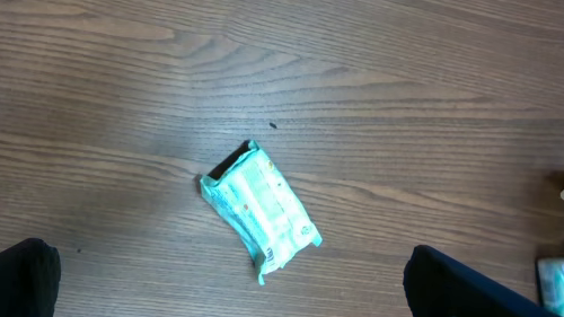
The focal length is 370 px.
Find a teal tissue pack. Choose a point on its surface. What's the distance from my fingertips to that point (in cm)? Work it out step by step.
Where the fingertips would meet: at (226, 261), depth ≈ 9.5 cm
Teal tissue pack: at (246, 191), depth ≈ 33.6 cm
Ahead = object depth - fingertip depth = 33.6 - 9.5 = 24.1 cm
Right of the fingertips ≈ 1.6 cm
Down from the fingertips ≈ 2.0 cm
Straight-line distance = sqrt(ahead^2 + right^2 + down^2) = sqrt(24.1^2 + 1.6^2 + 2.0^2) = 24.2 cm
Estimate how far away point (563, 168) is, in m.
0.447
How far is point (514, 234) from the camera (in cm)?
43.1
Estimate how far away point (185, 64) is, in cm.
35.6
